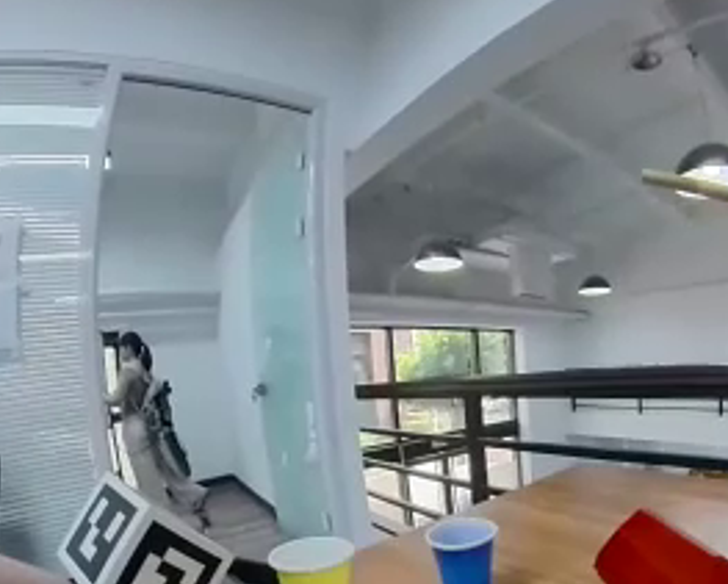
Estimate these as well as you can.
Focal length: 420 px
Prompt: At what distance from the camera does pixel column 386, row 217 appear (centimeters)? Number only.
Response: 506.9

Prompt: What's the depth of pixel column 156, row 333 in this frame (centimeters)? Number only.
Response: 412.1

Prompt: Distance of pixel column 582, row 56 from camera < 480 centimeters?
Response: Yes

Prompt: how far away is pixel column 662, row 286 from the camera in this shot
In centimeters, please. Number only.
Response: 547.9

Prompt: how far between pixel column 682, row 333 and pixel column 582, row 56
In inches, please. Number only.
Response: 182.1

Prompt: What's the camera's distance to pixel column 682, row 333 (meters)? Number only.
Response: 5.187

